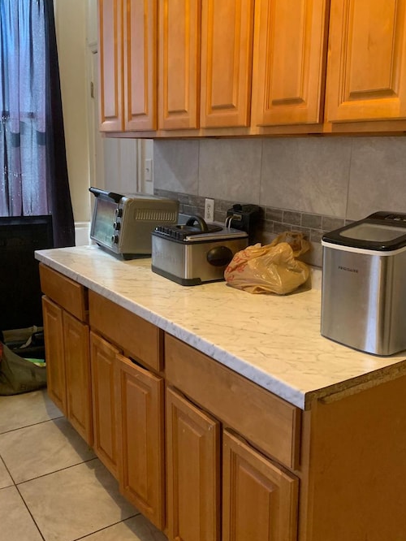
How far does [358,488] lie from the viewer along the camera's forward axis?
1.19m

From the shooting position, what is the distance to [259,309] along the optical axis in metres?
1.54

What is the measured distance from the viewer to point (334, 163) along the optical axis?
174 centimetres

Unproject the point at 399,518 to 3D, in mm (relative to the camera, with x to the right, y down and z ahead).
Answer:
(490, 616, 1309)

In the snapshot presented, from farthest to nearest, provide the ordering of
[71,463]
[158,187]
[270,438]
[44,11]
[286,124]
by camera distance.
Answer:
[44,11] > [158,187] > [71,463] > [286,124] > [270,438]

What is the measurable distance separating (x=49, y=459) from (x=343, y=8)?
6.79 ft

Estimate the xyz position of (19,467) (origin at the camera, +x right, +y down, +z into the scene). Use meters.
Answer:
(-0.78, 0.84, 2.23)

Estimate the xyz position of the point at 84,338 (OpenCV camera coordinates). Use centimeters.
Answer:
(-46, 26, 203)

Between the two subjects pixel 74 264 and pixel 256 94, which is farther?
pixel 74 264

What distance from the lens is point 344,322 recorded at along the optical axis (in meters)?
1.22

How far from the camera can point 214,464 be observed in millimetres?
1351

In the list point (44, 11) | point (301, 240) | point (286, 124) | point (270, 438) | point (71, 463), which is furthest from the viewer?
point (44, 11)

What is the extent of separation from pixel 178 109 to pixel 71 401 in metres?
1.30

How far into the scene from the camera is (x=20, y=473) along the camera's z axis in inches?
86.4

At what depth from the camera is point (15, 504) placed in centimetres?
201

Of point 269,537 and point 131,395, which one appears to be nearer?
point 269,537

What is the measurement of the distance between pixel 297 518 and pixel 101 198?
1.66m

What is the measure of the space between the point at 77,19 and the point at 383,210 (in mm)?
2790

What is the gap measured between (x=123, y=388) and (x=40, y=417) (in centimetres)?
108

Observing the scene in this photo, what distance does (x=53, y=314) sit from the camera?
231cm

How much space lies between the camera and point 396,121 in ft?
3.99

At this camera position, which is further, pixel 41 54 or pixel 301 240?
pixel 41 54

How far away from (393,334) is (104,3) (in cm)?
198
